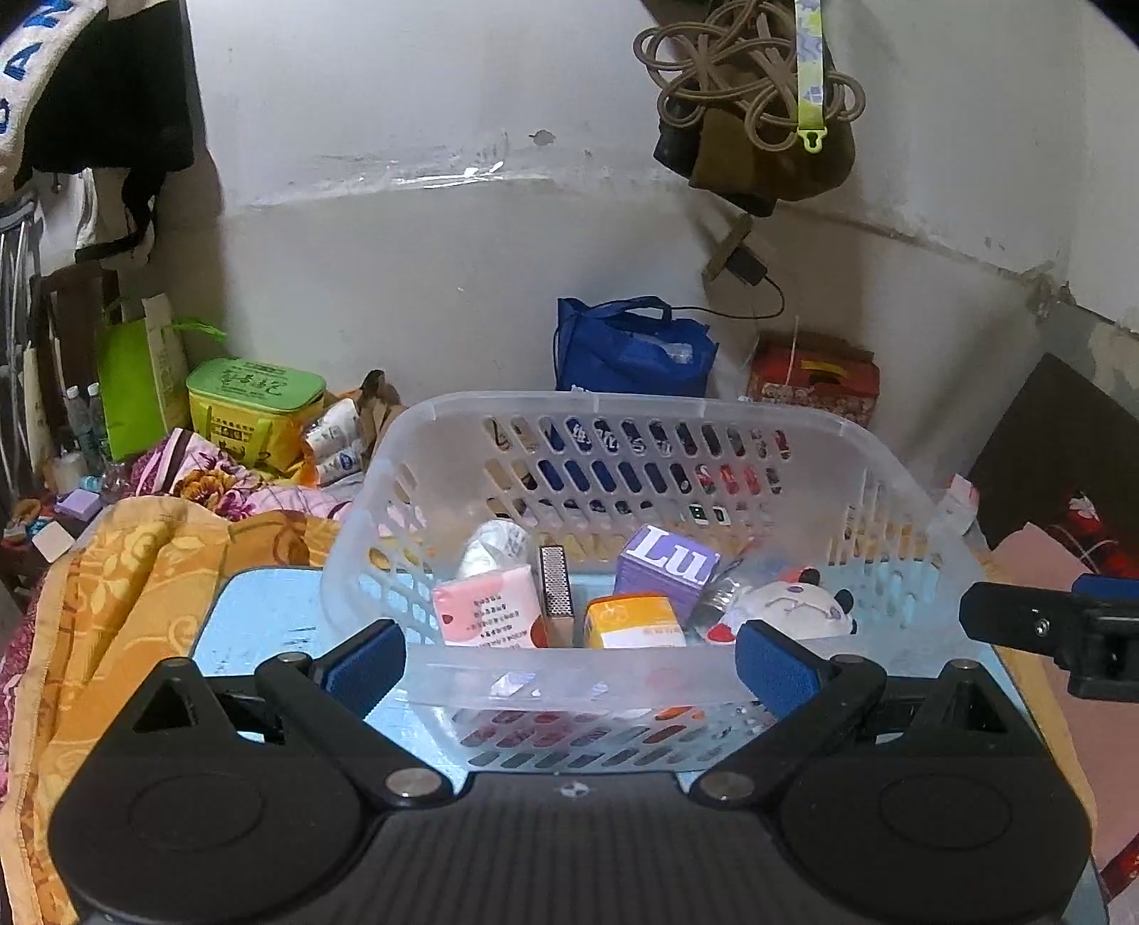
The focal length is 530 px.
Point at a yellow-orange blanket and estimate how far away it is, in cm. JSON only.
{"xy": [128, 602], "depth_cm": 56.1}
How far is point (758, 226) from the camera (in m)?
0.78
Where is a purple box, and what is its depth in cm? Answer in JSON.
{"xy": [666, 563], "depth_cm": 30.8}
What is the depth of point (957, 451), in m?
1.02
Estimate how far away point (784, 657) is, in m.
0.11
